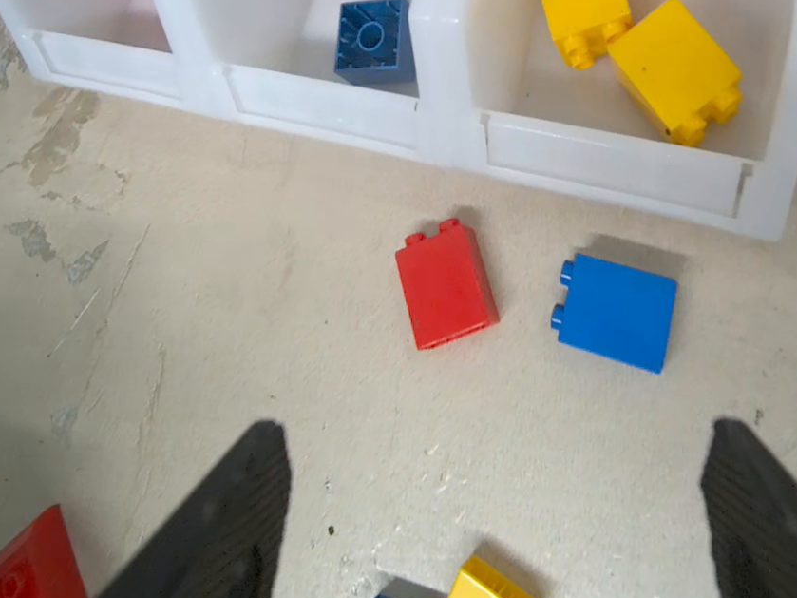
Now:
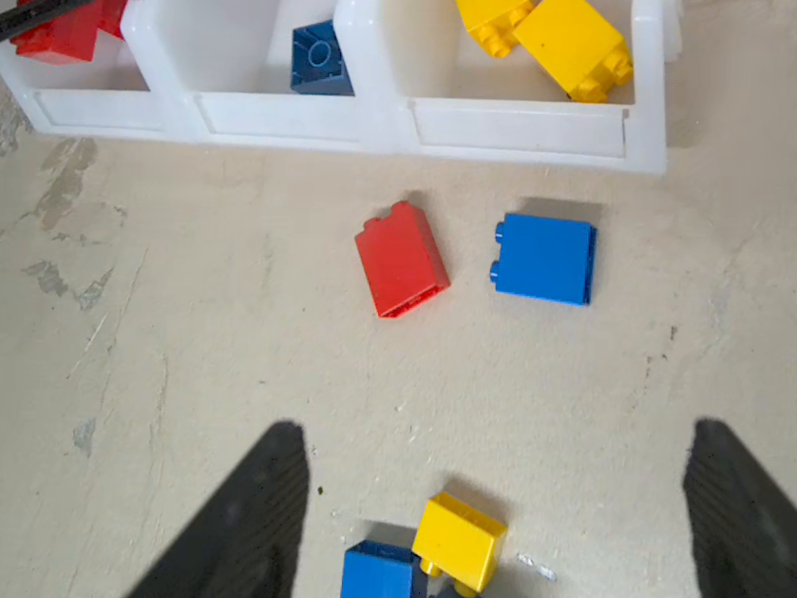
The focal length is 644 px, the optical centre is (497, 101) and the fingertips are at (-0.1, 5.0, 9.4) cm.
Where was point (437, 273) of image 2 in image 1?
[485, 305]
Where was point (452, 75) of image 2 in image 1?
[521, 82]
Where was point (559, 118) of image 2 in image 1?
[663, 161]
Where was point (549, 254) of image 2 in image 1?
[626, 310]
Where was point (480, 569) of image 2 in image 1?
out of view
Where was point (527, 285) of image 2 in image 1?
[595, 340]
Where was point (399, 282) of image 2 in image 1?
[442, 310]
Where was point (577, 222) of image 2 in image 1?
[659, 276]
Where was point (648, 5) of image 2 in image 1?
out of view
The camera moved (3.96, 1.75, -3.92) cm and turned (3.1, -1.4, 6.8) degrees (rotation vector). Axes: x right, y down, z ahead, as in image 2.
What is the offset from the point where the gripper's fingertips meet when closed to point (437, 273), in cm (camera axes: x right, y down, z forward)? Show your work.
Match in image 1: (485, 305)
Lens distortion: small
With the camera's turn undone = (485, 305) rotated by (-3.1, 1.4, -6.8) degrees = (527, 343)
Disparity in x = 527 − 437 = 90 px
Pixels from centre = 527 − 497 = 30 px
Depth = (focal length × move right − pixels from centre × move ahead) ÷ disparity = (644 × 3.96 − 30 × (-3.92)) ÷ 90 = (2550.24 − (-117.6)) ÷ 90 = 2667.84 ÷ 90 = 29.6 cm
Right of the camera ≈ -2.8 cm
Down from the camera ≈ 7.4 cm
From the fingertips = (right, down, depth) − fingertips = (-2.8, 7.4, 29.6) − (-0.1, 5.0, 9.4) = (-2.7, 2.4, 20.2) cm
Would closing now pinch that exact spot? no
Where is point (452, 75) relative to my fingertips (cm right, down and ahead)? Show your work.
Match in image 1: (521, 82)
Lens distortion: small
With the camera's turn undone = (521, 82) rotated by (-3.1, 1.4, -6.8) degrees = (536, 113)
Disparity in x = 536 − 452 = 84 px
Pixels from centre = 536 − 497 = 39 px
Depth = (focal length × move right − pixels from centre × move ahead) ÷ disparity = (644 × 3.96 − 39 × (-3.92)) ÷ 84 = (2550.24 − (-152.88)) ÷ 84 = 2703.12 ÷ 84 = 32.2 cm
Right of the camera = (x − centre x) × depth ÷ focal length = (452 − 497) × 32.2 ÷ 644 = -2.3 cm
Down from the camera = (y − centre y) × depth ÷ focal length = (75 − 101) × 32.2 ÷ 644 = -1.3 cm
From the fingertips = (right, down, depth) − fingertips = (-2.3, -1.3, 32.2) − (-0.1, 5.0, 9.4) = (-2.2, -6.3, 22.8) cm
Would closing now pinch that exact spot? no
